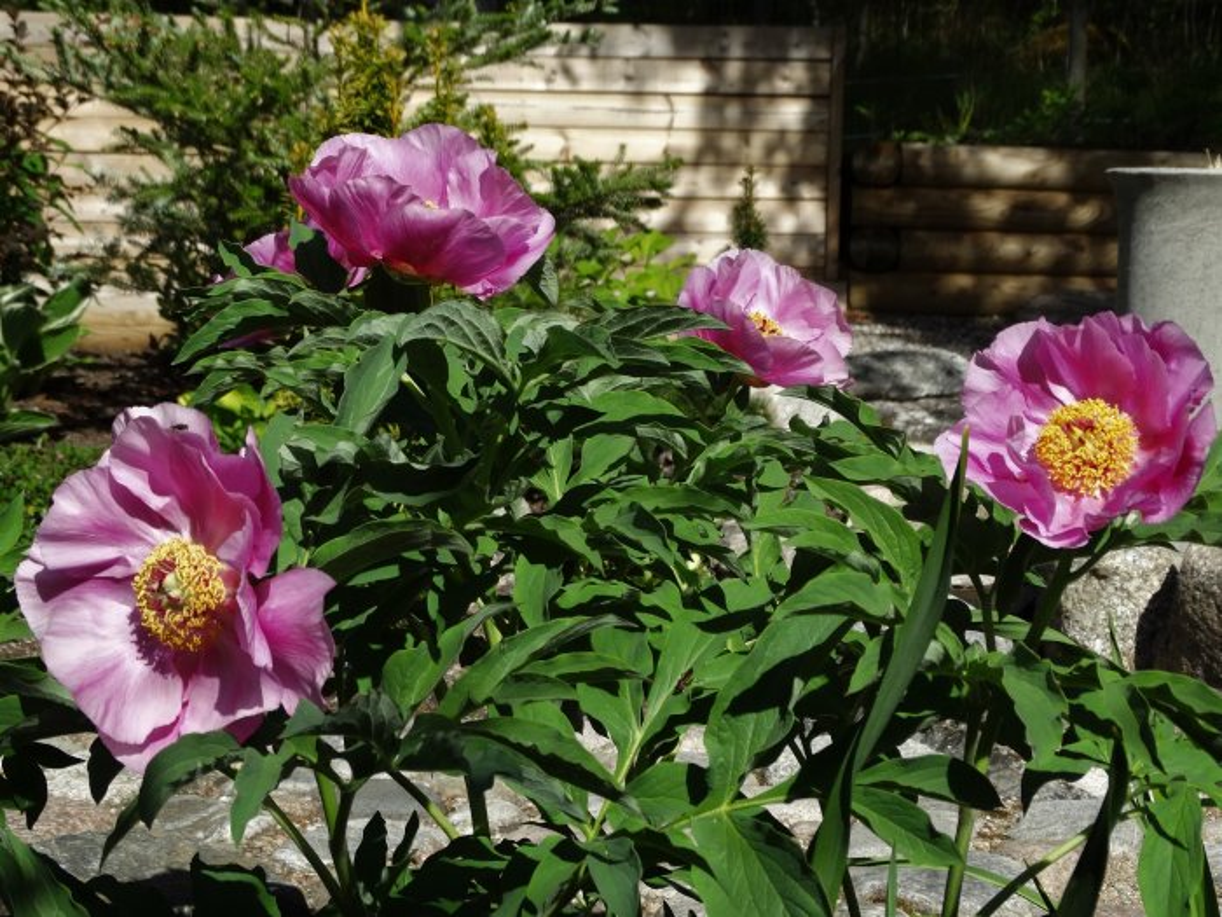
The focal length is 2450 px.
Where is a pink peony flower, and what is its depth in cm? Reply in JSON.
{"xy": [173, 589], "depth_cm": 87.4}
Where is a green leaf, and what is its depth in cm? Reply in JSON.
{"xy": [887, 687], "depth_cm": 84.2}
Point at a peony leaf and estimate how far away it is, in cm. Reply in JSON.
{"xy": [763, 696], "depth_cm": 89.1}
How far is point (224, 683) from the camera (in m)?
0.87
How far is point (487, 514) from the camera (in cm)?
96.0
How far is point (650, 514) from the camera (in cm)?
94.8
